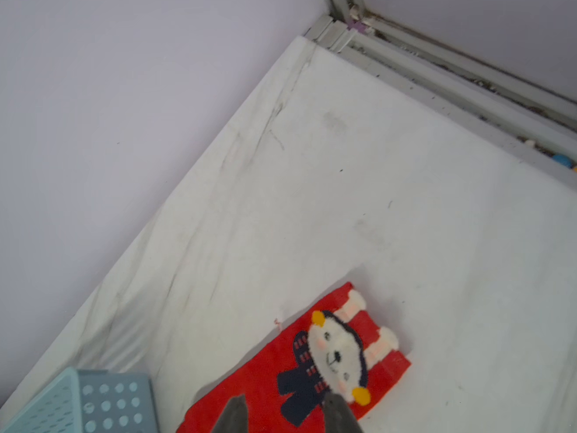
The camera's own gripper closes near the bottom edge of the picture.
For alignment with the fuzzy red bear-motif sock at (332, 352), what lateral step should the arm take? 0.037 m right
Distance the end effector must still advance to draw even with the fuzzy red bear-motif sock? 0.104 m
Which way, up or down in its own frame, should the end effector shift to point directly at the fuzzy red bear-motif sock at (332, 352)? down
